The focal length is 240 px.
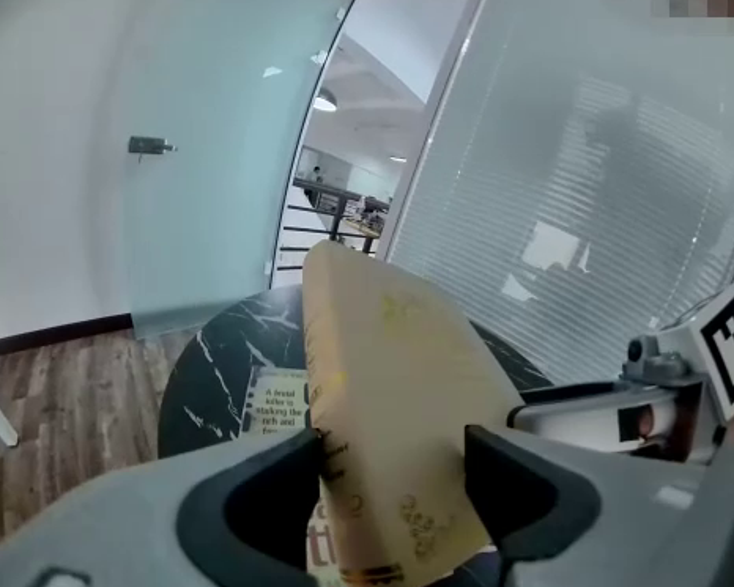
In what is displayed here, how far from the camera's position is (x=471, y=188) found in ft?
2.341

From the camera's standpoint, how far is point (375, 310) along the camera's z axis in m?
0.127

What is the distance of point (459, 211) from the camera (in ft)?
2.463

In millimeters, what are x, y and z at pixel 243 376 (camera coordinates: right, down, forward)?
(-169, 109, 296)

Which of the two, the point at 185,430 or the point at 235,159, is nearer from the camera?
the point at 185,430

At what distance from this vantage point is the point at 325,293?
0.410 feet

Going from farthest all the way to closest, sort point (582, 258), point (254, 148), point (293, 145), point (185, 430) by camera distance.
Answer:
point (293, 145), point (254, 148), point (582, 258), point (185, 430)

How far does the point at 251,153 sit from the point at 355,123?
235.6cm

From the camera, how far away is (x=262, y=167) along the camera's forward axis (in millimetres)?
1292

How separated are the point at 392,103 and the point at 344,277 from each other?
342.5cm

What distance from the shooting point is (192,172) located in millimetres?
1027

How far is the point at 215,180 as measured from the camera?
112.9 centimetres

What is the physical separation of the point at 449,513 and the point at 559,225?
76.2cm

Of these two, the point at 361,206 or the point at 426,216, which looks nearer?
the point at 426,216

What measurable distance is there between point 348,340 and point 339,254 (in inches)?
2.55

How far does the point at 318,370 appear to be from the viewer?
100 millimetres

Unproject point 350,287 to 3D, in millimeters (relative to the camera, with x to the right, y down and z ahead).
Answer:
(-9, -4, 133)

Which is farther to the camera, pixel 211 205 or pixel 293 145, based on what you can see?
pixel 293 145

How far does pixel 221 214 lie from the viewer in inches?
48.96

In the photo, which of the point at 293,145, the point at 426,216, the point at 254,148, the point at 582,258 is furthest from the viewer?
the point at 293,145

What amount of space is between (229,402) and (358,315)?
0.791 feet

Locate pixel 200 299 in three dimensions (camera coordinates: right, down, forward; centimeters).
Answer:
(-103.5, 2.1, 135.4)

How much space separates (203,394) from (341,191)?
6.789ft
